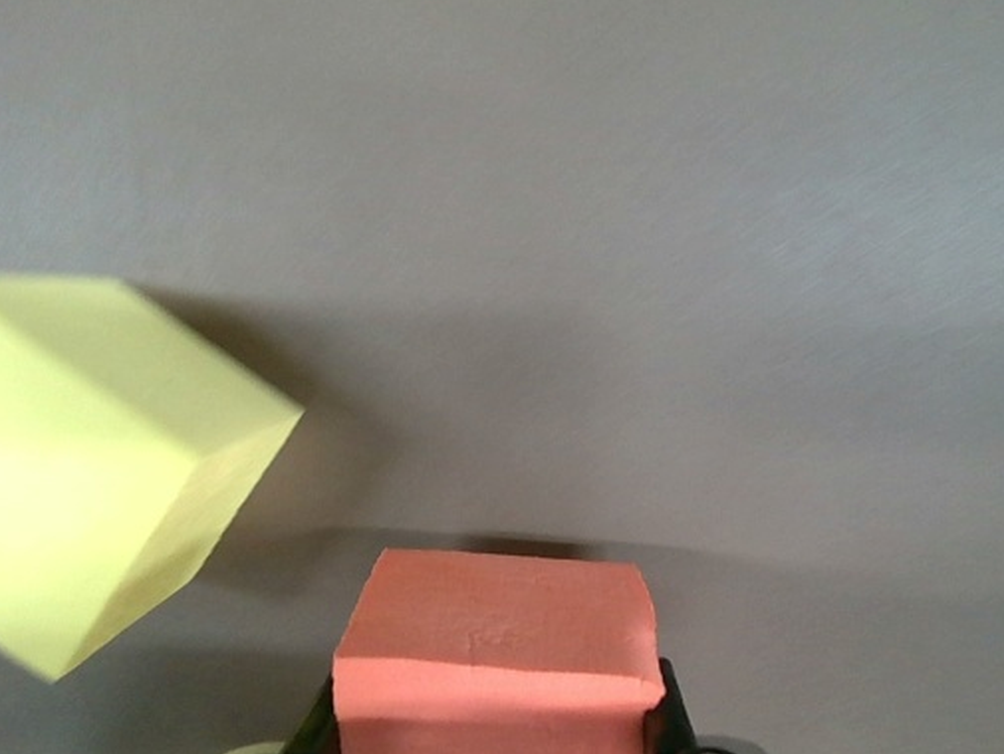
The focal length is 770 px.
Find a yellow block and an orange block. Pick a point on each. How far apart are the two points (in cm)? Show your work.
Yellow block: at (92, 441), depth ≈ 14.8 cm
Orange block: at (497, 675), depth ≈ 13.0 cm
Difference in the image plane ≈ 8.9 cm
Depth difference = 14.8 - 13.0 = 1.8 cm
Total distance = sqrt(difference in the image plane^2 + depth difference^2) = sqrt(8.9^2 + 1.8^2) = 9.1 cm
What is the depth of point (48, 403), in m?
0.147
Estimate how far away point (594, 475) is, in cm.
20.8
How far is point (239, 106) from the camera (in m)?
0.197
